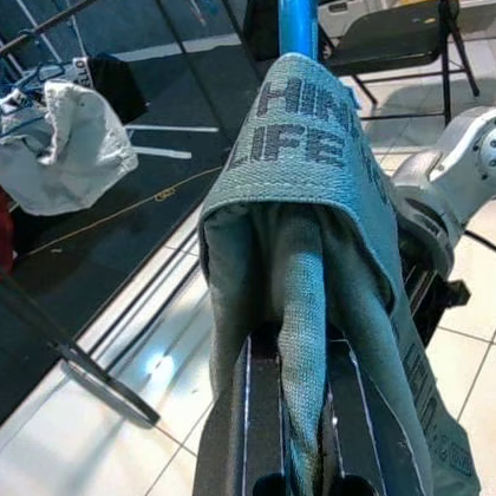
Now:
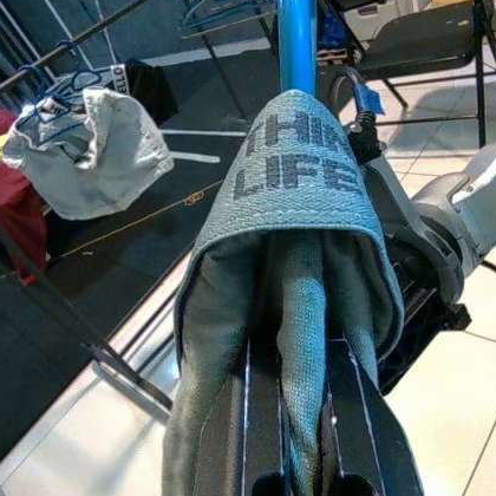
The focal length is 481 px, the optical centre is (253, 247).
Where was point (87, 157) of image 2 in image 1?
[49, 152]
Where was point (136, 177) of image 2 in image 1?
[100, 175]
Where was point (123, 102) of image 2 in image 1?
[86, 96]
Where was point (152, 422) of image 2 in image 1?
[122, 421]
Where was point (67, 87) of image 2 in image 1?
[32, 80]
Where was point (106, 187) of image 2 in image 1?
[70, 183]
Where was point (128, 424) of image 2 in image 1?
[97, 424]
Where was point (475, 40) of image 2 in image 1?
[441, 38]
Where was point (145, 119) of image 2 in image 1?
[109, 115]
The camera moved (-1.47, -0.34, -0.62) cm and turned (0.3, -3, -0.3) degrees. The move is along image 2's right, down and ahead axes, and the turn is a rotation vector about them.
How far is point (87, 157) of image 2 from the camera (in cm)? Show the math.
Same point in image 1: (49, 152)
Lens distortion: small
Corrected for the turn = (49, 152) rotated by (-0.3, 3, 0.3) degrees = (79, 156)
Parallax in x = 79 - 87 = -8 px, too small to triangulate
Depth ≈ 108.1 cm
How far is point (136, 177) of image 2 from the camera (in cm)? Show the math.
Same point in image 1: (100, 175)
Lens distortion: small
Corrected for the turn = (100, 175) rotated by (-0.3, 3, 0.3) degrees = (128, 178)
Parallax in x = 128 - 136 = -8 px, too small to triangulate
Depth ≈ 110.3 cm
